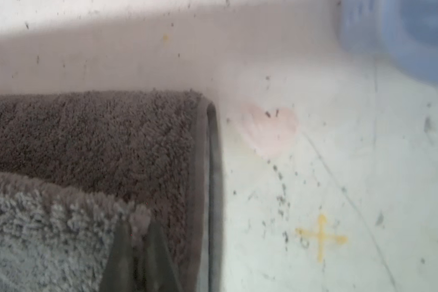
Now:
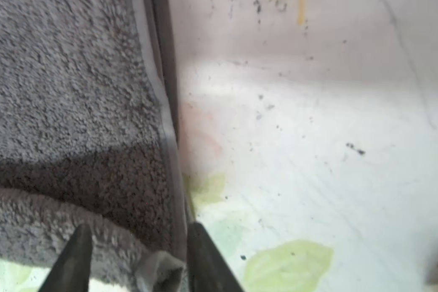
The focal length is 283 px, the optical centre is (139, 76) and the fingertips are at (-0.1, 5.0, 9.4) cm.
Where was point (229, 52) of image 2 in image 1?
[260, 265]
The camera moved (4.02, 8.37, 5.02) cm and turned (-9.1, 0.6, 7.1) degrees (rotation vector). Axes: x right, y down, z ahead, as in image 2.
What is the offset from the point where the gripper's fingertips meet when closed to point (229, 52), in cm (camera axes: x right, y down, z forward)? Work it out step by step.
Same point in image 1: (260, 265)
Lens distortion: small, but non-square pixels can throw off triangulation
Depth by eye ≈ 14.6 cm
Right of the camera = (x - centre x) · depth / focal length = (229 - 139) · 14.6 / 283 = 4.6 cm
Down from the camera = (y - centre y) · depth / focal length = (52 - 76) · 14.6 / 283 = -1.2 cm
Offset = (right, down, depth) - fingertips = (4.6, -1.2, 14.6) - (-0.1, 5.0, 9.4) = (4.7, -6.2, 5.2) cm
Between the fingers? no
